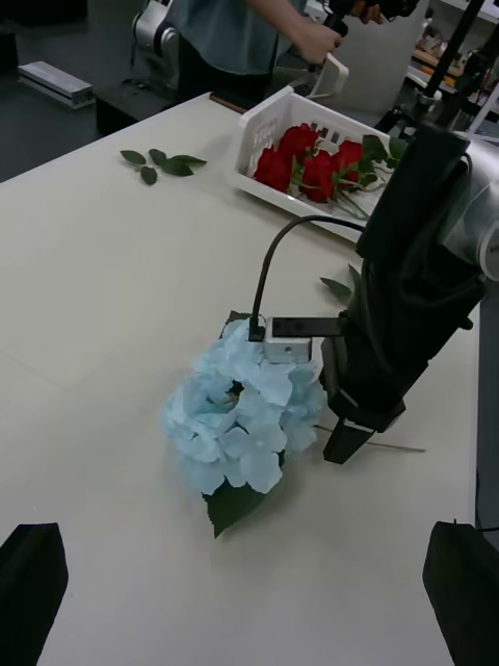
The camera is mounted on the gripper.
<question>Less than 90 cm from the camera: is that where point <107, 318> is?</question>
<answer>Yes</answer>
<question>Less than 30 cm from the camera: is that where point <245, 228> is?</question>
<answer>No</answer>
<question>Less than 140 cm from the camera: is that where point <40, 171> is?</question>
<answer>Yes</answer>
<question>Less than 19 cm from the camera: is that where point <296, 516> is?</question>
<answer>No</answer>
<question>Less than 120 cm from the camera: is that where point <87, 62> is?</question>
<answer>No</answer>
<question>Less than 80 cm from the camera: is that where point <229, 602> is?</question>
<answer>Yes</answer>
